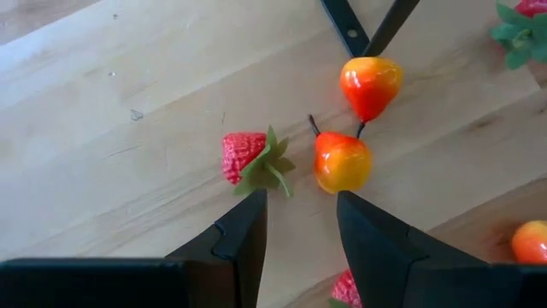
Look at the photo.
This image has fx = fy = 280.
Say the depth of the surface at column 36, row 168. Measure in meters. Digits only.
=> 0.170
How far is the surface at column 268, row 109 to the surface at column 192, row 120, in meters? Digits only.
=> 0.047
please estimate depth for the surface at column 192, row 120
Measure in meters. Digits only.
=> 0.171
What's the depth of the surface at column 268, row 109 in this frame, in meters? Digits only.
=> 0.170
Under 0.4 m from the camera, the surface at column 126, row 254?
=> yep
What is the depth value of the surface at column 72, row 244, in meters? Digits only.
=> 0.163
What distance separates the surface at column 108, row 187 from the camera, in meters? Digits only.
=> 0.167
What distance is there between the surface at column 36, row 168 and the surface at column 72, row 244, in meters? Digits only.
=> 0.053
